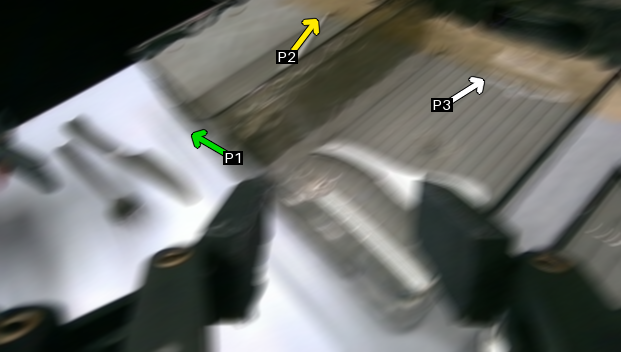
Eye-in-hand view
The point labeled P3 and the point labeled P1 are 28.8 cm apart.
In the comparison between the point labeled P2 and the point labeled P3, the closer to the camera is the point labeled P3.
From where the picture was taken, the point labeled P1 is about 33.1 cm away.
